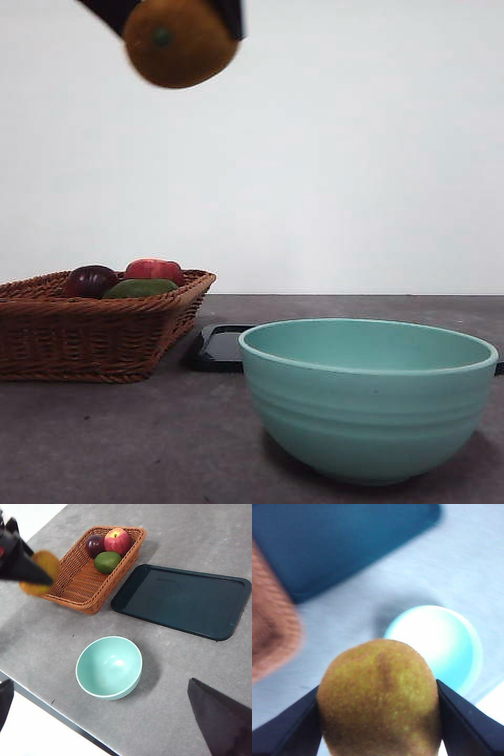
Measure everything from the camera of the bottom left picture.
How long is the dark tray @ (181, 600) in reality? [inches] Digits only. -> 10.5
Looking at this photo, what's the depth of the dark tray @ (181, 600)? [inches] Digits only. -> 20.1
